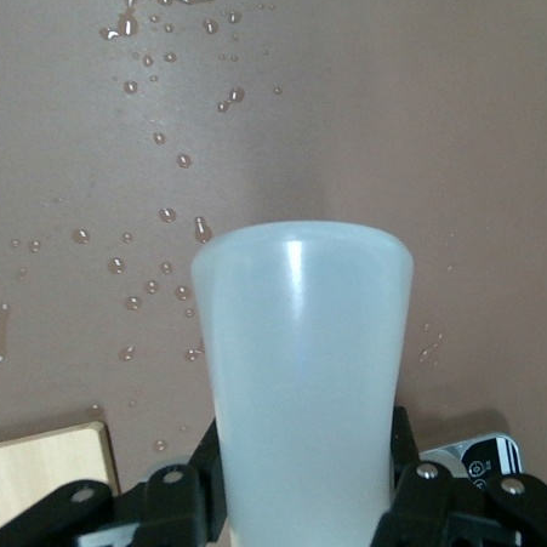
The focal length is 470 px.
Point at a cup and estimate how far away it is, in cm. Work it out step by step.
Position in the image: (301, 298)
Endpoints: (211, 383), (395, 383)
Span in the image = 395 - 211 = 184 px
Real span ~ 5.2 cm
Distance from the camera = focal length * real span / span in the image = 470 * 5.2 / 184 = 13.3 cm
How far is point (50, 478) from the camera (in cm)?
30.9
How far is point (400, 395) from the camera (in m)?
0.372
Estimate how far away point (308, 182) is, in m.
0.357
